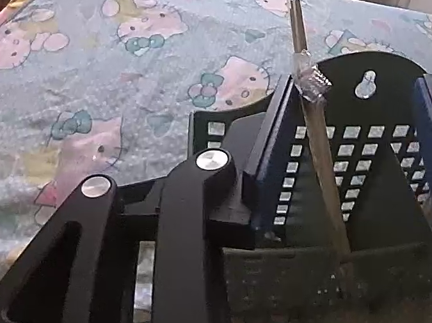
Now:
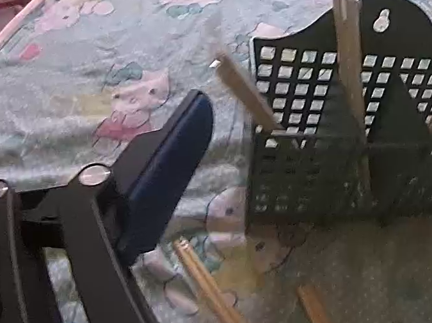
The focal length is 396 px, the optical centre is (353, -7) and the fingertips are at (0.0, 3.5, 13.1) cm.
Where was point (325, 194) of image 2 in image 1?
[298, 293]
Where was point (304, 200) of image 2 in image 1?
[273, 298]
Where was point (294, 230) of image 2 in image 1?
out of view
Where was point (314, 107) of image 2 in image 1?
[284, 185]
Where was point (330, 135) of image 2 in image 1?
[301, 229]
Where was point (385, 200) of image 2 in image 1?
[374, 290]
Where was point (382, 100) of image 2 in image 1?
[369, 173]
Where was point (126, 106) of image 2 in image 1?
[71, 167]
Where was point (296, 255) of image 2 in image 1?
out of view
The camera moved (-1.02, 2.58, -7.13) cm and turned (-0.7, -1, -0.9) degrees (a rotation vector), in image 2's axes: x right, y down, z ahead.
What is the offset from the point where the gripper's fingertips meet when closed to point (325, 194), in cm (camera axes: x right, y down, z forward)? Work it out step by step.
Match in image 1: (298, 293)
Lens distortion: too large to triangulate
Estimated depth ≈ 23.9 cm
Right of the camera ≈ -1.9 cm
Down from the camera ≈ 13.4 cm
Offset = (right, down, depth) − fingertips = (-1.9, 13.4, 23.9) − (0.0, 3.5, 13.1) = (-1.9, 9.9, 10.8) cm
Between the fingers? no
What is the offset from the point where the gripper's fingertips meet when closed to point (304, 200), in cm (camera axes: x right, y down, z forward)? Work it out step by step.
Match in image 1: (273, 298)
Lens distortion: too large to triangulate
Estimated depth ≈ 23.8 cm
Right of the camera ≈ -3.3 cm
Down from the camera ≈ 14.0 cm
Offset = (right, down, depth) − fingertips = (-3.3, 14.0, 23.8) − (0.0, 3.5, 13.1) = (-3.3, 10.5, 10.7) cm
Between the fingers? no
